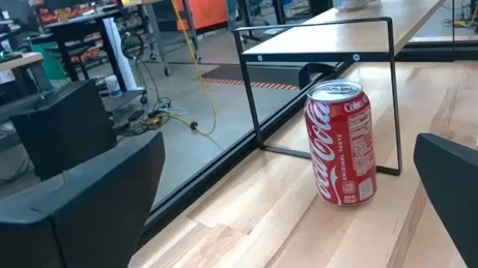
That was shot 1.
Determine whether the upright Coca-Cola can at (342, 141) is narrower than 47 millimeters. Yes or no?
no
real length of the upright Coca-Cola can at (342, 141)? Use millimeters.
129 millimeters
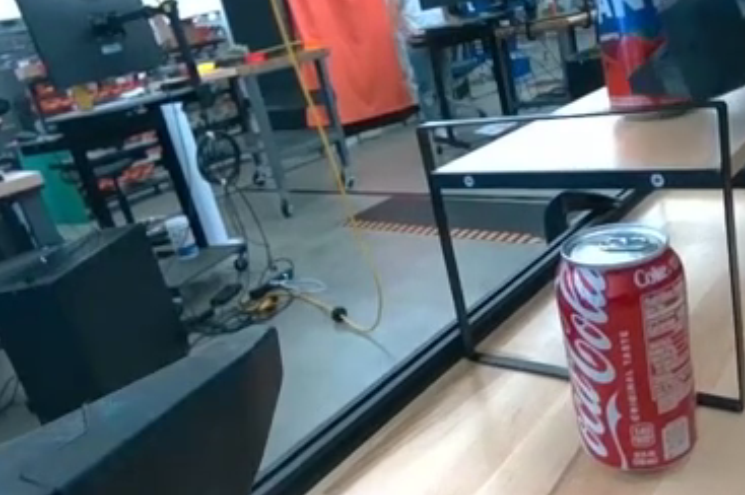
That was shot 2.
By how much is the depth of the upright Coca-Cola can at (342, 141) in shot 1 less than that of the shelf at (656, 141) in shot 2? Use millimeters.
80 millimeters
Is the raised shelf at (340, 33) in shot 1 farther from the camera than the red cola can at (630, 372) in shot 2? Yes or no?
yes
